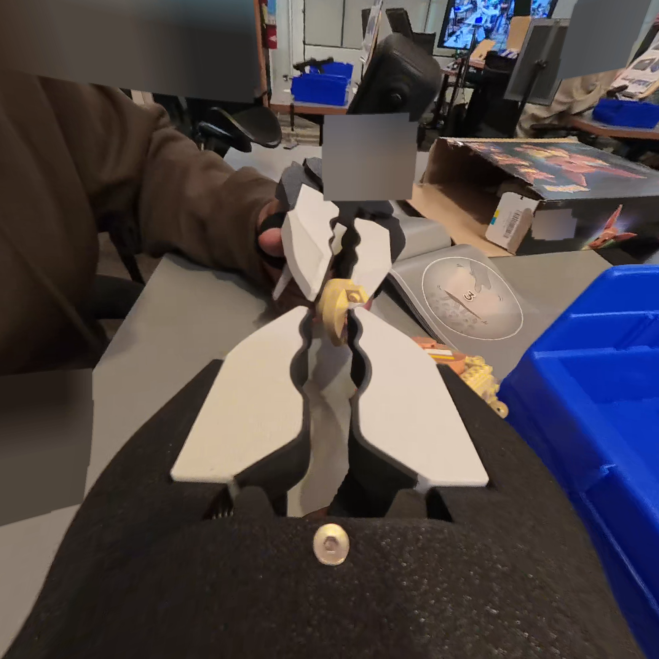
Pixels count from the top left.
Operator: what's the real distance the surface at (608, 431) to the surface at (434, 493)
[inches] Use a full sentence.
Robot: The distance from the surface at (608, 431) to the surface at (434, 493) is 5.1 in.
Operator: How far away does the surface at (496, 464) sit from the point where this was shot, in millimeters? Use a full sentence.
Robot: From the viewpoint of this photo, the surface at (496, 464) is 67 mm away.
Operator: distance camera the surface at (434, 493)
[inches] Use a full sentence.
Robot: The surface at (434, 493) sits 2.5 in from the camera.
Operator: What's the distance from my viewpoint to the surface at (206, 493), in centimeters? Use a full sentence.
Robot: The surface at (206, 493) has a depth from the camera of 6.1 cm.
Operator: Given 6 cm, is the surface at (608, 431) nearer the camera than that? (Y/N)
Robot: N
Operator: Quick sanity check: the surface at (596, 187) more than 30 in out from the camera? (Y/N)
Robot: N
